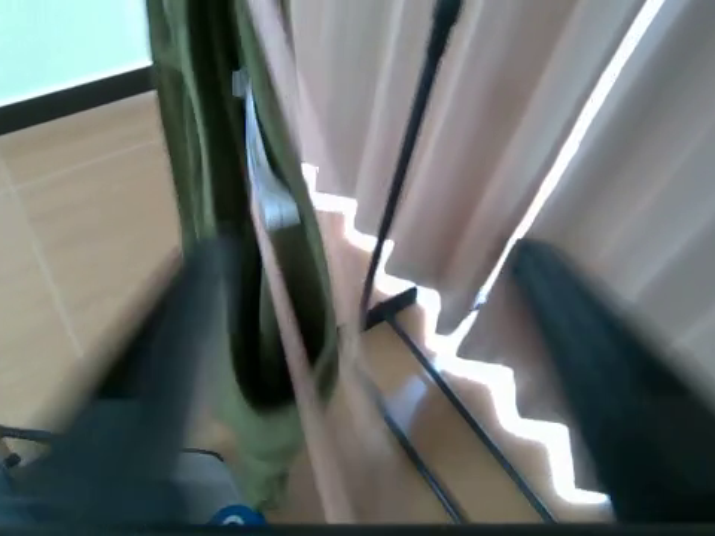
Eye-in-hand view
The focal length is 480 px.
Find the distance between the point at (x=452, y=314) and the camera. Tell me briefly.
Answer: Around 115.7 cm.
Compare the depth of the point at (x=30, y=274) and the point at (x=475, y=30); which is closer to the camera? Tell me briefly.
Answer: The point at (x=475, y=30), it seems.
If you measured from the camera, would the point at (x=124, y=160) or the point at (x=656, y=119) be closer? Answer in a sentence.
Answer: The point at (x=656, y=119) is closer.
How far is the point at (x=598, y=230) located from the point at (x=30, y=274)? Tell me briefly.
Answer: About 128.4 cm, straight-line.
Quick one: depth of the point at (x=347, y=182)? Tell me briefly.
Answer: 125.8 cm from the camera.
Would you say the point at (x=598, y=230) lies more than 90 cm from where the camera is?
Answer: no
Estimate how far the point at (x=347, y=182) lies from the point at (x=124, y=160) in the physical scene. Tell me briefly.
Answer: 71.8 cm
